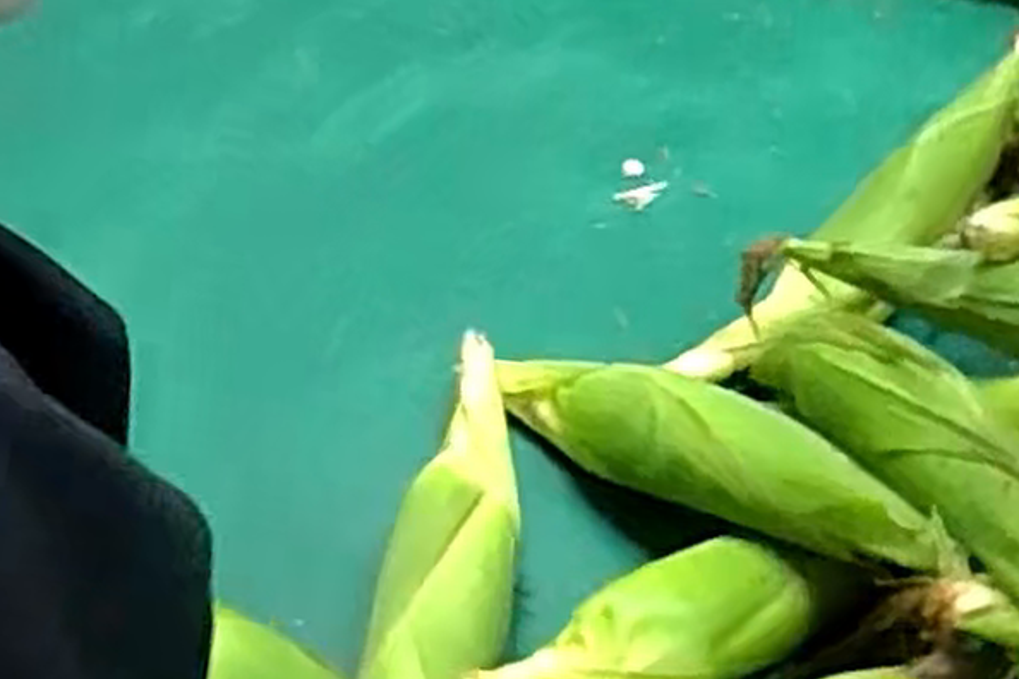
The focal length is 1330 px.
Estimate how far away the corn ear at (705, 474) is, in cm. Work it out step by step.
Edges: (500, 385), (957, 545)
Real size ≈ 24.5 cm
Apparent size = √((957 − 500)² + (545 − 385)²) = 484 px
Distance = focal length × real size / apparent size = 1330 × 24.5 / 484 = 67.3 cm
